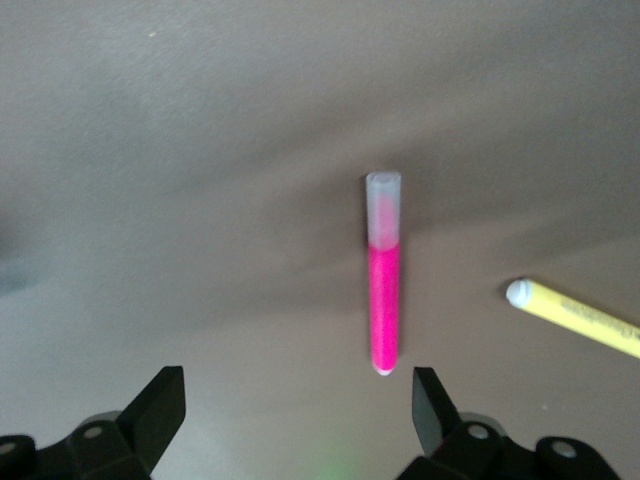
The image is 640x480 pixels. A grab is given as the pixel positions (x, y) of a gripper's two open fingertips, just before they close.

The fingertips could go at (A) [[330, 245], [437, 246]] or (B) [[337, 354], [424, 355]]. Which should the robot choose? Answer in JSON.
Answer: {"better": "A", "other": "off_balance"}

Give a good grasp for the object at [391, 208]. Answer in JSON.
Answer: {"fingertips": [[350, 286], [418, 286]]}

